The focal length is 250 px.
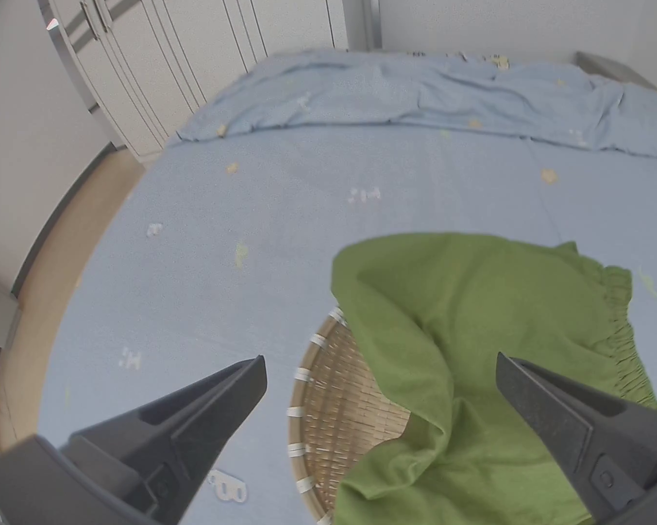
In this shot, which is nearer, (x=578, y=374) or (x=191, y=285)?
(x=578, y=374)

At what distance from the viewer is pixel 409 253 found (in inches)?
6.79

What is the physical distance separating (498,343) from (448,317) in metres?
0.042

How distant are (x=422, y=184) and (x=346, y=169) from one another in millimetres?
135

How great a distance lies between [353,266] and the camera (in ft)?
0.578

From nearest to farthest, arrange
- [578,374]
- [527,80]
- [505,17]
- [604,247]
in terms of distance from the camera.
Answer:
[578,374] → [604,247] → [527,80] → [505,17]

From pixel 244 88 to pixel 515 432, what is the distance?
892mm

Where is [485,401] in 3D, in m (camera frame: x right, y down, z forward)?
(0.105, 0.102, 0.144)

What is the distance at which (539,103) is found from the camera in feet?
1.116

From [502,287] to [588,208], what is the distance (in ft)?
1.061

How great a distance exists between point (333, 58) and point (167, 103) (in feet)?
3.436

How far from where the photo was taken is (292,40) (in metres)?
0.757

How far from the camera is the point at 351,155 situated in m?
0.433

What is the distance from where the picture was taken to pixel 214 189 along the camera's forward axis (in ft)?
1.568

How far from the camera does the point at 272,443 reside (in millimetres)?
236

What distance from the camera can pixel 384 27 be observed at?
3.172 feet

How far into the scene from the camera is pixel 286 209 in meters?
0.399

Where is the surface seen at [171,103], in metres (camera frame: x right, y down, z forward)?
(-0.870, -0.796, 1.101)

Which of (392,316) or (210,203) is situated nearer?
(392,316)

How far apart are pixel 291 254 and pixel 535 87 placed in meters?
0.650

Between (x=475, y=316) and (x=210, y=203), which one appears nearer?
(x=475, y=316)

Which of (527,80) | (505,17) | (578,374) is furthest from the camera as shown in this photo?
(505,17)

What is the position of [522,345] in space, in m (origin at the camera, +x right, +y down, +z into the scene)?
(0.131, 0.062, 0.139)
